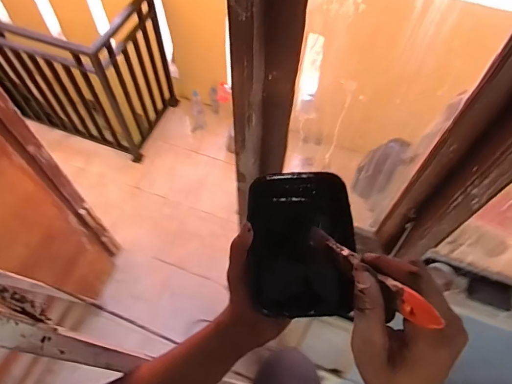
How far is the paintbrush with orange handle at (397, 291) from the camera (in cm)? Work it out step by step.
Endpoints: (309, 240), (443, 328)
Actual span: about 13.1 cm
Span in pixels = sqrt((443 - 309)^2 + (328 - 240)^2) = 160 px
Focal length: about 380 px
Distance from the camera = focal length * actual span / span in pixels = 380 * 13.1 / 160 = 31.1 cm
